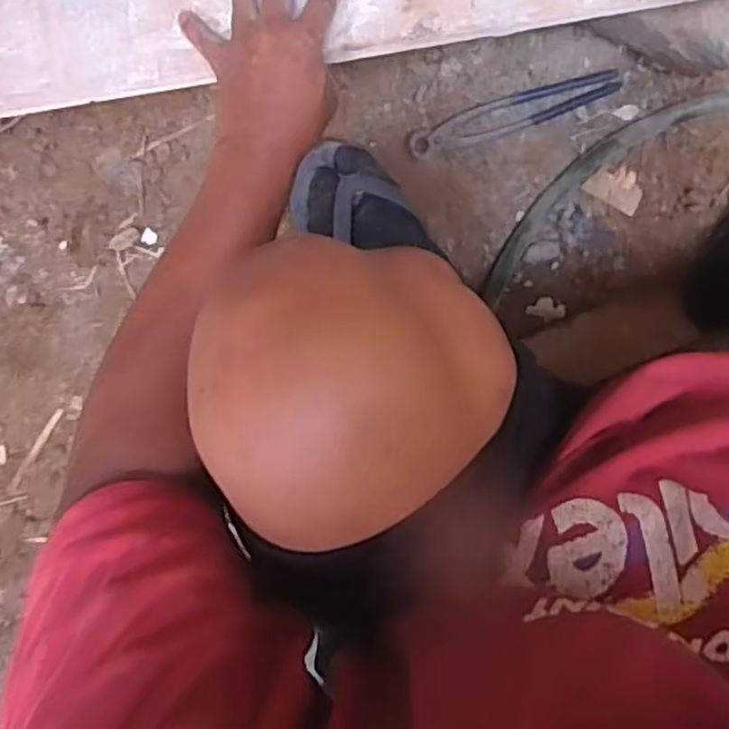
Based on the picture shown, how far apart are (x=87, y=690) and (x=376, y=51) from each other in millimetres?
403

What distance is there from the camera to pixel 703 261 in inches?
28.88

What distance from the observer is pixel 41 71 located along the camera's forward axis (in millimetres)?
529

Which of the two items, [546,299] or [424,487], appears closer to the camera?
[424,487]

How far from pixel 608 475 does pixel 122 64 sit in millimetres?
438

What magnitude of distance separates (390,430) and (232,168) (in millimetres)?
233

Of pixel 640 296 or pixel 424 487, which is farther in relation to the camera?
pixel 640 296

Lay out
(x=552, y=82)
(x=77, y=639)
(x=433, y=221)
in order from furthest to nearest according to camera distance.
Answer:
(x=433, y=221) > (x=552, y=82) > (x=77, y=639)

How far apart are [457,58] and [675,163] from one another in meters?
0.27

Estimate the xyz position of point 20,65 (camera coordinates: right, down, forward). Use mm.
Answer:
(-254, -229, 531)

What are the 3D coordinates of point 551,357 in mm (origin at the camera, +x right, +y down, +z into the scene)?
(215, -14, 780)

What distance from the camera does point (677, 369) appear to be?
1.326ft

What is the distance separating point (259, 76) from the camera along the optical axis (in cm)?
44.7

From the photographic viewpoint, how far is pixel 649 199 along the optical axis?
2.391ft

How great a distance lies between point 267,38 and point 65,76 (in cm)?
17.0

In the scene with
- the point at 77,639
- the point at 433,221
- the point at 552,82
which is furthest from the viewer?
the point at 433,221

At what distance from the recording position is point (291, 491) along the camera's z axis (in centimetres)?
29.4

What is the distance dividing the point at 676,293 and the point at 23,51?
66.5 centimetres

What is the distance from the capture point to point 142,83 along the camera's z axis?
507 mm

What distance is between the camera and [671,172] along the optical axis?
720mm

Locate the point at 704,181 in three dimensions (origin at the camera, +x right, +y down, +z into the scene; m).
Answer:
(0.379, -0.204, 0.717)

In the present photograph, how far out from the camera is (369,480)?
29.7 centimetres

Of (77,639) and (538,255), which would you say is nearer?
(77,639)
